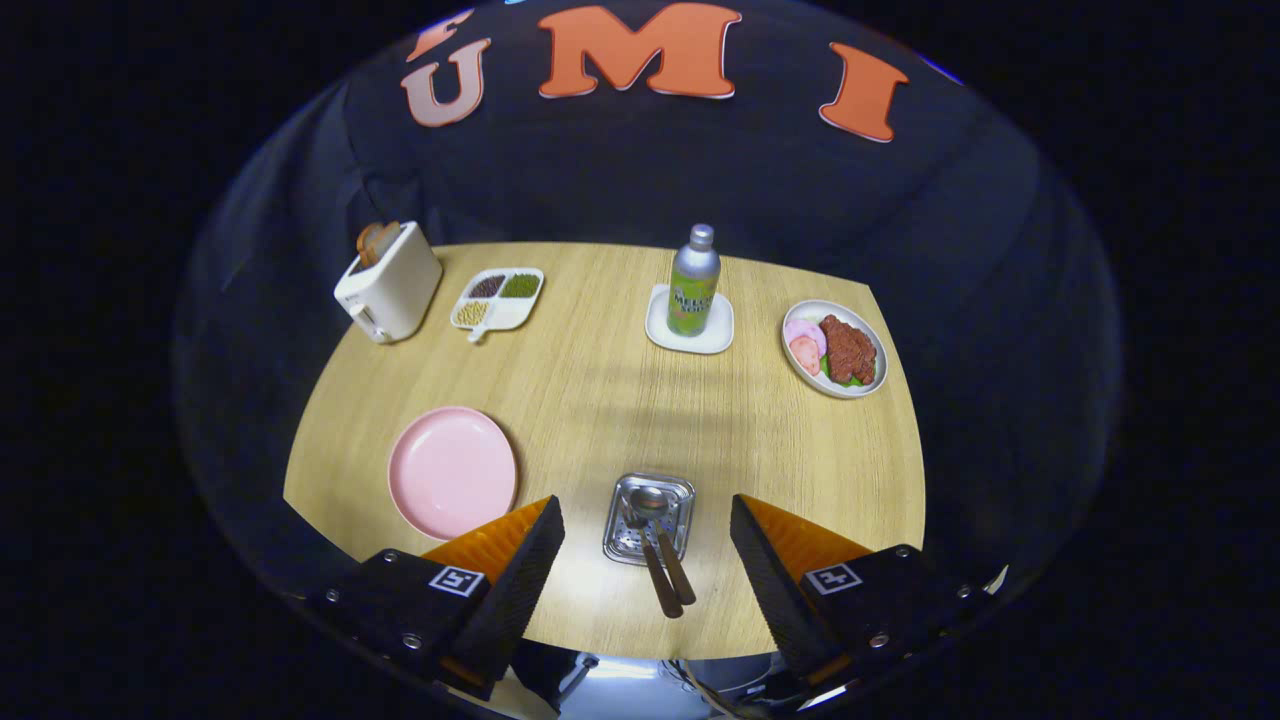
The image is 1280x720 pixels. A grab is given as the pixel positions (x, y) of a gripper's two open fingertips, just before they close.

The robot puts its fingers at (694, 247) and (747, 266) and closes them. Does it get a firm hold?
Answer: No

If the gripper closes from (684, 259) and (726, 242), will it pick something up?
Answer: Yes

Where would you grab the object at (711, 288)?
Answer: [[677, 237], [727, 253]]

